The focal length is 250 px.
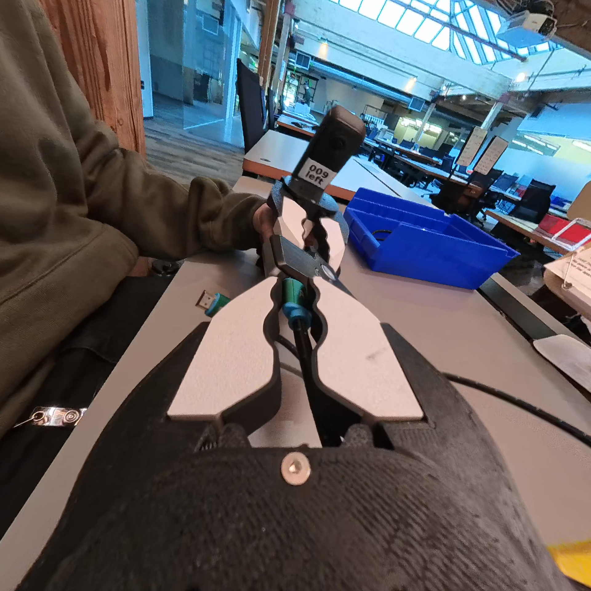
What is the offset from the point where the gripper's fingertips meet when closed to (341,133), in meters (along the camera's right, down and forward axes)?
(0.046, -0.154, 0.103)

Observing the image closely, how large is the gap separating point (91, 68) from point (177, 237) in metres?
0.579

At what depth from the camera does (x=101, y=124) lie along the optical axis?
0.313 m

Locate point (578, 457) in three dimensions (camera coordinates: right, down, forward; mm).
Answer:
(300, 172, 263)

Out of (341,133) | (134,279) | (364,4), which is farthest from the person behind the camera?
(364,4)

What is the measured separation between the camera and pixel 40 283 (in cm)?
19.0

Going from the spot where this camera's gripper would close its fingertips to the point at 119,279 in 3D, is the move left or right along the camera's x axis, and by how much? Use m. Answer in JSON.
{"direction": "left", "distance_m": 0.198}

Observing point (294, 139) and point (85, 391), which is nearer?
point (85, 391)

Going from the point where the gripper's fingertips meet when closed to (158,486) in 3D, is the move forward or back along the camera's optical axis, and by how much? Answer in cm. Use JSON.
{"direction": "back", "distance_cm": 9.7}

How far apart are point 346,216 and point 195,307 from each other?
0.436 meters

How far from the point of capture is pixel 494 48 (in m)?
4.932

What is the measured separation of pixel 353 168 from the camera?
4.142 feet

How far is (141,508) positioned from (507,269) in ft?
9.926

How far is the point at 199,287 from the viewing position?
0.308 metres

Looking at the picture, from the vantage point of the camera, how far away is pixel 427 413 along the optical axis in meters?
0.064

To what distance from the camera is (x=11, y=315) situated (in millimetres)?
171

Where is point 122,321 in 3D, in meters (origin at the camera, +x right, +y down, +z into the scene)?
(-0.183, 0.027, 0.263)

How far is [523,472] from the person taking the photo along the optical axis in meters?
0.230

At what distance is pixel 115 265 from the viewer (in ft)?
0.898

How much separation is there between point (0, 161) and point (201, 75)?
6.363 meters

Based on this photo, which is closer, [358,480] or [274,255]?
[358,480]

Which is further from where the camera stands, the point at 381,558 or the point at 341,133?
the point at 341,133

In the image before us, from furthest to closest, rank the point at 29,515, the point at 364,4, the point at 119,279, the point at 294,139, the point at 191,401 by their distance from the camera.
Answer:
the point at 364,4
the point at 294,139
the point at 119,279
the point at 29,515
the point at 191,401

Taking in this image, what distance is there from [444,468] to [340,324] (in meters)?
0.050

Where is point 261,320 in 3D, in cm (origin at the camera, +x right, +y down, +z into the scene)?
(-1.3, 1.0, 9.6)

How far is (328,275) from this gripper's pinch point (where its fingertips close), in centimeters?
4.8

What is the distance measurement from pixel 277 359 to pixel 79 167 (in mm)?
331
